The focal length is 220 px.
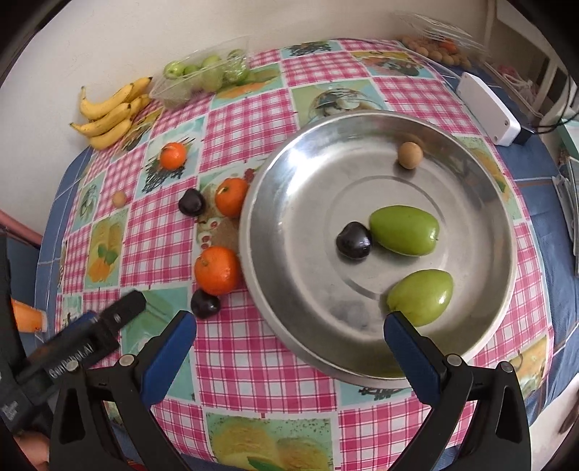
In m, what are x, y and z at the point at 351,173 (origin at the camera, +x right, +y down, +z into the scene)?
(0.059, -0.070, 0.194)

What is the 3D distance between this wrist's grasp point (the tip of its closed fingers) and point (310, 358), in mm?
35

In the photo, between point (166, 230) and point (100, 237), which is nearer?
point (166, 230)

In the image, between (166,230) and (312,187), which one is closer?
(312,187)

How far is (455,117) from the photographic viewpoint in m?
0.190

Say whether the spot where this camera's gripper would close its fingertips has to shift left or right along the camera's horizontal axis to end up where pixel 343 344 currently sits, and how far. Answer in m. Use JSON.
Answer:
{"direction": "right", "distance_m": 0.039}

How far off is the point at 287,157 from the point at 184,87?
261 mm

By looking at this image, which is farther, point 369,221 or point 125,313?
point 369,221

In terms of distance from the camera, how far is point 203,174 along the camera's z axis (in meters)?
0.235

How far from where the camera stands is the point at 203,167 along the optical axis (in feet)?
0.785

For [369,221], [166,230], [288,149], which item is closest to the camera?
[369,221]

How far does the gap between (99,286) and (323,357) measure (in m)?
0.313

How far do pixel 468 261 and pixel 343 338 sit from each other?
0.421 ft

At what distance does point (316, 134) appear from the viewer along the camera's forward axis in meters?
0.184

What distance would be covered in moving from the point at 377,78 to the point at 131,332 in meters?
0.463

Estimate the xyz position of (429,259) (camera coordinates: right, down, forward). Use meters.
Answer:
(0.116, 0.009, 0.157)

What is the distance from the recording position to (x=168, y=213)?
232 millimetres

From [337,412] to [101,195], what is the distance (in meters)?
0.477

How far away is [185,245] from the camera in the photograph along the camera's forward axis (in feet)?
0.696

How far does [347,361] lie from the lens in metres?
0.130

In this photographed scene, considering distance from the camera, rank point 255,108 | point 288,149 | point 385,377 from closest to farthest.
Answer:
point 385,377 → point 288,149 → point 255,108

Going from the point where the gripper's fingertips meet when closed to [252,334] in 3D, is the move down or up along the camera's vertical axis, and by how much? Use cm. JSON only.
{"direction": "down", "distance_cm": 3.4}

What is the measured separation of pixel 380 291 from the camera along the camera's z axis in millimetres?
160

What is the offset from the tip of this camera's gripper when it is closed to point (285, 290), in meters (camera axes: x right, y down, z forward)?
(-0.004, -0.005, 0.037)

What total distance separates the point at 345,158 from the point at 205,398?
26.3 cm

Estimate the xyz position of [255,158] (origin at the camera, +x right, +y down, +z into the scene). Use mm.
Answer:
(-36, -97, 224)

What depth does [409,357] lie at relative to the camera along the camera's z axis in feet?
0.248
